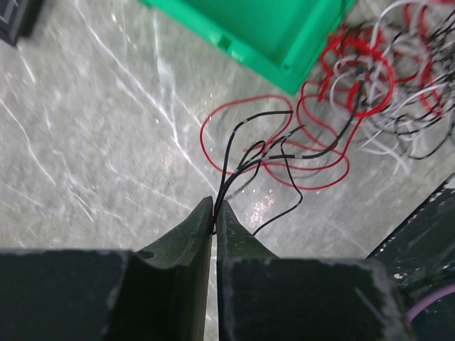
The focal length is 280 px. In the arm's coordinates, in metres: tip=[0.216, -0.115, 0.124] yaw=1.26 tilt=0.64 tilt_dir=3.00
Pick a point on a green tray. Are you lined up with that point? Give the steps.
Green tray: pixel (275, 37)
Going straight down, the gripper lands at: (237, 160)
Error right in the image ≈ 0.031 m
Error up in the image ≈ 0.106 m
Image right, in the arm's axes = (cos(yaw), sin(yaw)) = (cos(1.26), sin(1.26)) = (0.306, 0.952)
Image up, in the arm's axes = (-sin(yaw), cos(yaw)) = (-0.952, 0.306)
Move = error right × image right + error up × image up = 0.031 × (0.306, 0.952) + 0.106 × (-0.952, 0.306) = (-0.091, 0.062) m
Target = tip + move = (0.216, -0.115) + (-0.091, 0.062) = (0.125, -0.053) m
Distance to move = √((-0.091)² + 0.062²) = 0.110 m
Lined up (within 0.02 m)? 0.110 ≥ 0.02, so no
